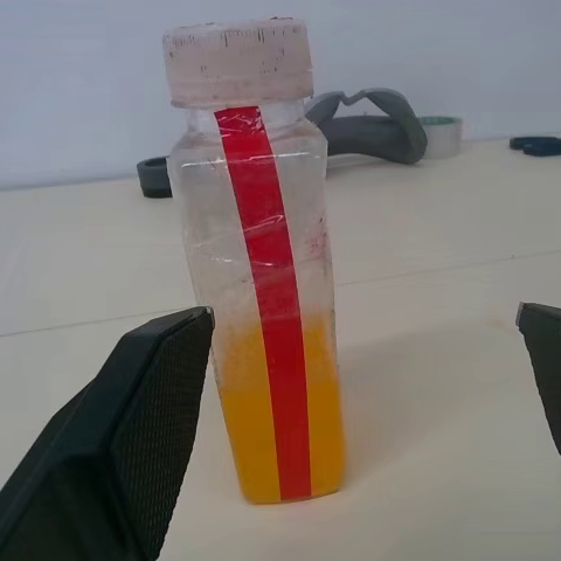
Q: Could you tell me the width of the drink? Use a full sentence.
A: The breadth of the drink is about 4.0 cm.
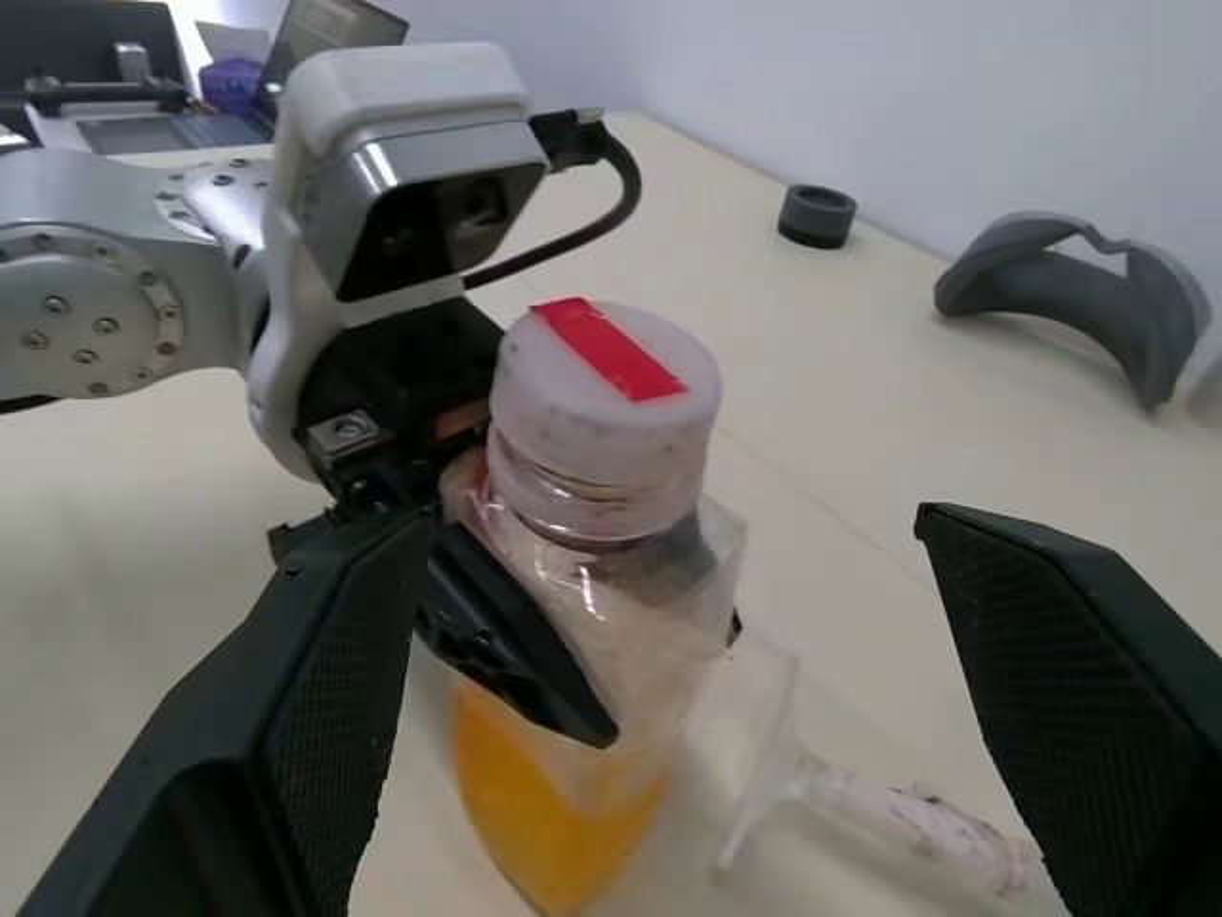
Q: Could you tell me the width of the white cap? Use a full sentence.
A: The breadth of the white cap is about 3.5 cm.
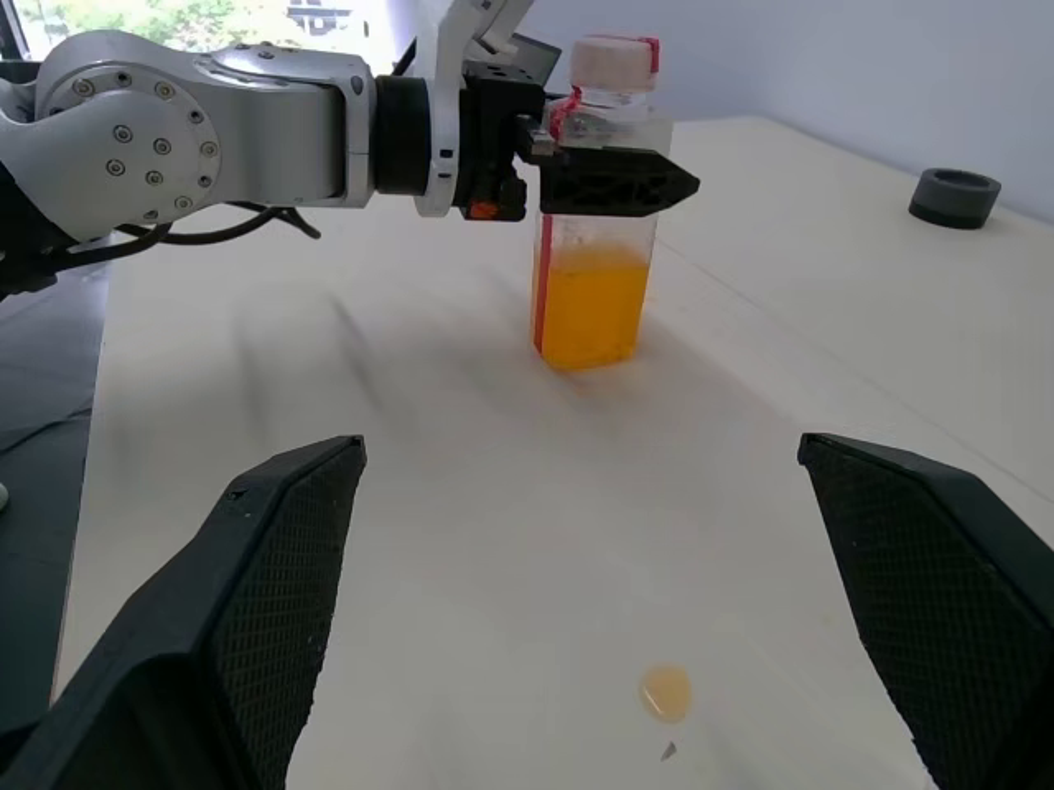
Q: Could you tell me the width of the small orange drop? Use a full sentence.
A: The breadth of the small orange drop is about 1.5 cm.
